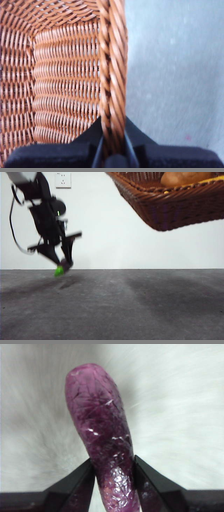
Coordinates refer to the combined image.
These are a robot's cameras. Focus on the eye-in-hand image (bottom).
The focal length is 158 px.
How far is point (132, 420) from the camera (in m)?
0.200
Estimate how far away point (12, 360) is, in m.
0.160
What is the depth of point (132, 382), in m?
0.196
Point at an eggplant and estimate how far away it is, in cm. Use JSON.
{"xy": [105, 445], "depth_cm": 9.9}
